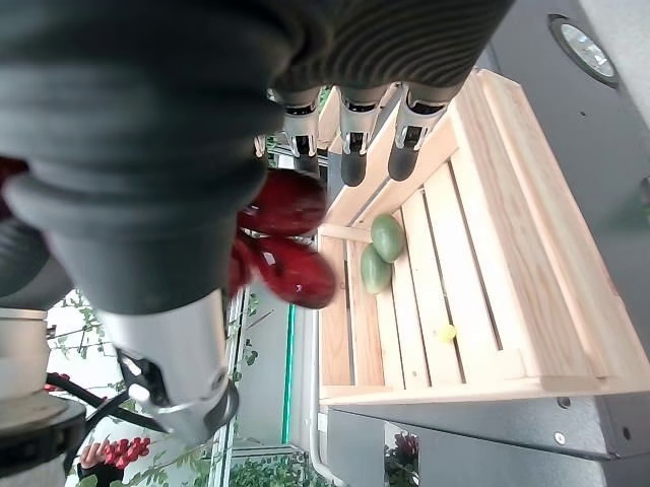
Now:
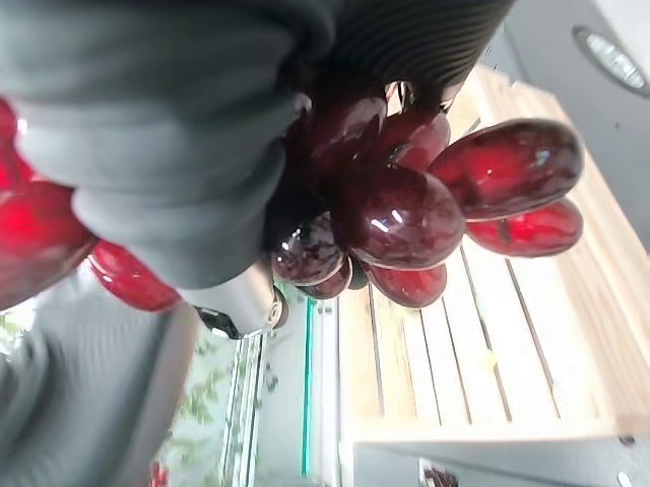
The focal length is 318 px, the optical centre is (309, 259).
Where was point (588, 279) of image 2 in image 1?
[530, 257]
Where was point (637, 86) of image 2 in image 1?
[607, 75]
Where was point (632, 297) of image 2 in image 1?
[569, 274]
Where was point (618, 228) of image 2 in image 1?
[565, 212]
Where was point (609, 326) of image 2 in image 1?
[544, 298]
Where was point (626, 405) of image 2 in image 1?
[551, 366]
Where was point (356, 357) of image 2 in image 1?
[331, 332]
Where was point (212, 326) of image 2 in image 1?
on the gripper
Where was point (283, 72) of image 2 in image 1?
on the gripper
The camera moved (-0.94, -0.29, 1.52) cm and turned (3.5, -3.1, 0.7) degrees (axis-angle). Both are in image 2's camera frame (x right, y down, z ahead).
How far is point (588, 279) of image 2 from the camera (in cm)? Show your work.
Same point in image 1: (530, 257)
Lens distortion: small
Corrected for the turn = (530, 257) rotated by (-3.5, 3.1, -0.7) degrees = (557, 274)
Disparity in x = 557 - 588 = -31 px
Pixels from centre = 557 - 309 = 248 px
Depth = (focal length * move right - pixels from centre * move ahead) / disparity = (318 * (-0.94) - 248 * 1.52) / (-31) = (-298.92 - 376.96) / (-31) = -675.88 / (-31) = 21.8 cm
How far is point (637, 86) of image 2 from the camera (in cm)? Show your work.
Same point in image 1: (607, 75)
Lens distortion: too large to triangulate
Depth by eye: about 63.0 cm
